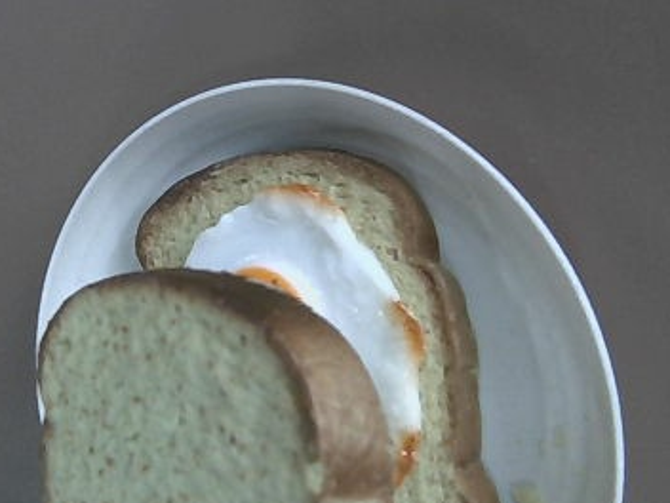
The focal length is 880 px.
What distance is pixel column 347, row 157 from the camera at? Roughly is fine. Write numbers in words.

twenty-six centimetres

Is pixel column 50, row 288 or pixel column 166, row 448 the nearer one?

pixel column 166, row 448

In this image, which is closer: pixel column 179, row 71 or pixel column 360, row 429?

pixel column 360, row 429

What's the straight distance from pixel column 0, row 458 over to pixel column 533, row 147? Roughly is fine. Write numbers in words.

twenty-six centimetres

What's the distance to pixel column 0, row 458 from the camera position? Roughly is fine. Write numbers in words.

thirty-seven centimetres

